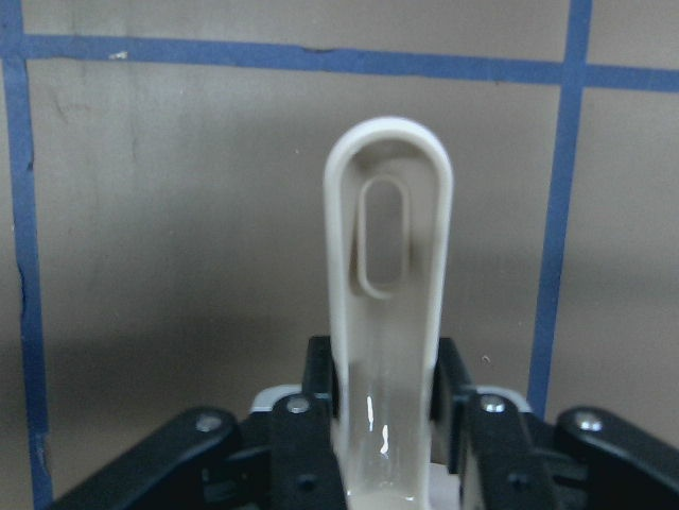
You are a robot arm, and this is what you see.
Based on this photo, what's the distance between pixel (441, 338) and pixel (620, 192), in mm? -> Around 128 millimetres.
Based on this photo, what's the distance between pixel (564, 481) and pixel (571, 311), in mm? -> Around 172 millimetres.
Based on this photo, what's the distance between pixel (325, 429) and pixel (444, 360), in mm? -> Around 52 millimetres.
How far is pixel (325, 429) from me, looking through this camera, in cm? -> Around 9.7 centimetres.
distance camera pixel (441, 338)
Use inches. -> Around 6.1 inches.
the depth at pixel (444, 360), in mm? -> Around 138 millimetres.
